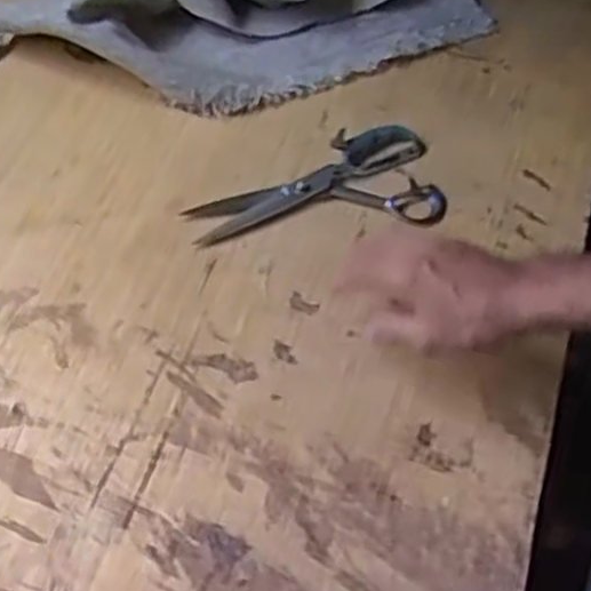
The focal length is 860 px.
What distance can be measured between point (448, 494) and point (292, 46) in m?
0.484

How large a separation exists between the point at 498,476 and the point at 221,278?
27.3cm

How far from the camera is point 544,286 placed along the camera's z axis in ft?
2.035

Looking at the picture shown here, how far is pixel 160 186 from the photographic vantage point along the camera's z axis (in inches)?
32.53

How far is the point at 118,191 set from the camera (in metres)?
0.815

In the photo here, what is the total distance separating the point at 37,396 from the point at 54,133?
0.924 ft

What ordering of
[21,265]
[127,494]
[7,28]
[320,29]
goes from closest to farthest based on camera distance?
[127,494], [21,265], [7,28], [320,29]

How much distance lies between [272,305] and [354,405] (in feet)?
0.361

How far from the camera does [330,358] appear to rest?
29.71 inches

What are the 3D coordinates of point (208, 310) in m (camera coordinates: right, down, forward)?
(-0.077, 0.012, 0.760)

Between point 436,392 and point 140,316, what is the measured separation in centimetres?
25.3

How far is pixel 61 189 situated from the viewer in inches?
31.81

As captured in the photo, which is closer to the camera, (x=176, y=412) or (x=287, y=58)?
(x=176, y=412)

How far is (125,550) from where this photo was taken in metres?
0.655

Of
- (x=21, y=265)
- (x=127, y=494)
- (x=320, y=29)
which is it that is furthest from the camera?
(x=320, y=29)

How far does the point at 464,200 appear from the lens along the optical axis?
85.2 centimetres

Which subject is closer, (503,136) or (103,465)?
(103,465)

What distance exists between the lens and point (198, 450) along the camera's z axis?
701 millimetres

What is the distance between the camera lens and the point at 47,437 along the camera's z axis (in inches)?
27.15

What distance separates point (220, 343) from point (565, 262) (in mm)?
279

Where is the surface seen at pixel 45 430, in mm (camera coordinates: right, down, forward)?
(-204, 110, 693)

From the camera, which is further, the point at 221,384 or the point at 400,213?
the point at 400,213

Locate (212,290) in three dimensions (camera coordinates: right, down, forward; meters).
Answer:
(-0.075, -0.005, 0.770)
